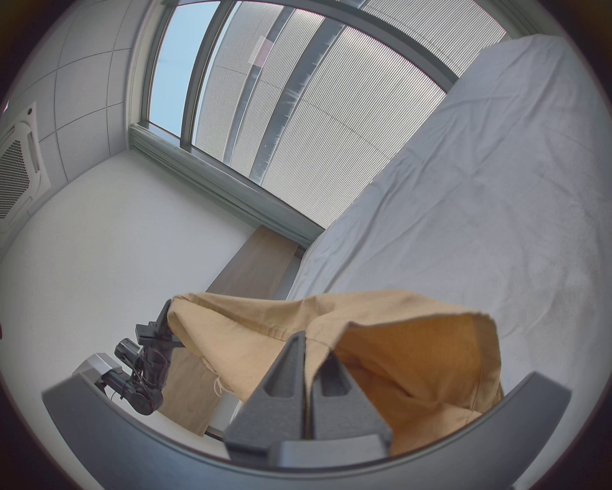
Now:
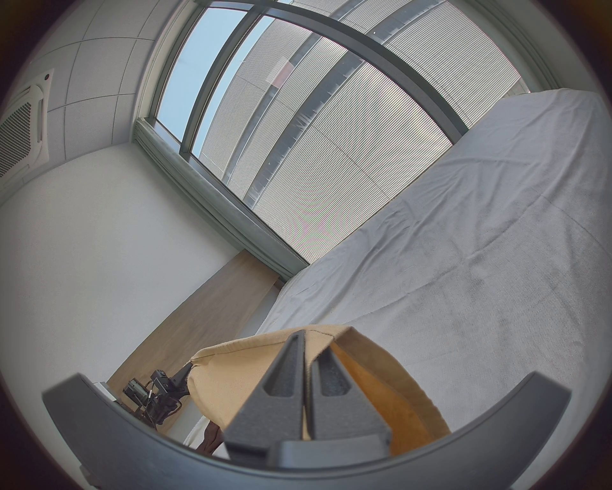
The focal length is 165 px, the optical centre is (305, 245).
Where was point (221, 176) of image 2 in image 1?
[223, 162]
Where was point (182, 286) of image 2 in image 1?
[208, 269]
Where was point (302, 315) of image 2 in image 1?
[329, 268]
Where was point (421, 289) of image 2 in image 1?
[435, 207]
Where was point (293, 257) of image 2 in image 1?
[310, 224]
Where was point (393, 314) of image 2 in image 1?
[416, 232]
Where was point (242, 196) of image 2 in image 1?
[247, 177]
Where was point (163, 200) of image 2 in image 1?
[174, 195]
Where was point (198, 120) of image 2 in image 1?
[193, 112]
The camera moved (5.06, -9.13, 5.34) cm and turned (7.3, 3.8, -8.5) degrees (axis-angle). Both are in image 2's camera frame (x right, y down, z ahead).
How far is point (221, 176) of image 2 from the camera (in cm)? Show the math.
In image 1: (223, 162)
Lens distortion: too large to triangulate
Depth by eye ≈ 132.0 cm
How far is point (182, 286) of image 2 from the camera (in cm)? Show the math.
In image 1: (208, 269)
Lens distortion: too large to triangulate
Depth by eye ≈ 95.1 cm
